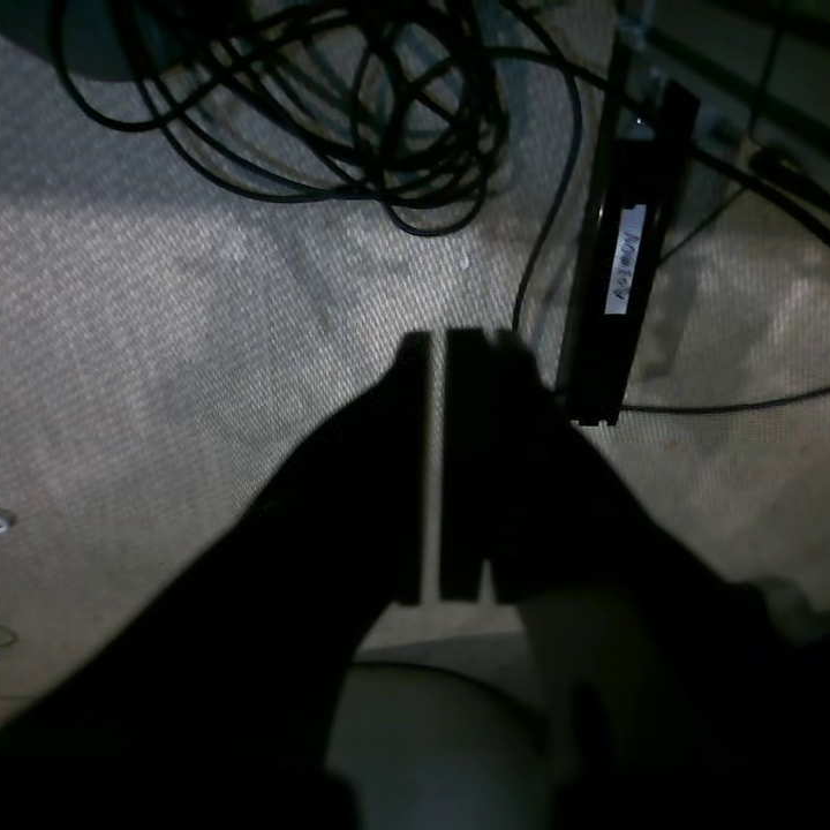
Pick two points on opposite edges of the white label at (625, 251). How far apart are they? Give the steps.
Actual size ≈ 10.5 cm
Endpoints: (615, 314), (634, 206)
Size in pixels = √((634 − 615)² + (314 − 206)²) = 110 px
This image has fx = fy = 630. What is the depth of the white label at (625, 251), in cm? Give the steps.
Distance from the camera = focal length × actual size / size in pixels = 630 × 10.5 / 110 = 60.1 cm
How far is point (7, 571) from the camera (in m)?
0.98
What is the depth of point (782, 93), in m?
0.28
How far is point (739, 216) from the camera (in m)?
0.65
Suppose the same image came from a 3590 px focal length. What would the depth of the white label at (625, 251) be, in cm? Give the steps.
Distance from the camera = focal length × actual size / size in pixels = 3590 × 10.5 / 110 = 342.7 cm
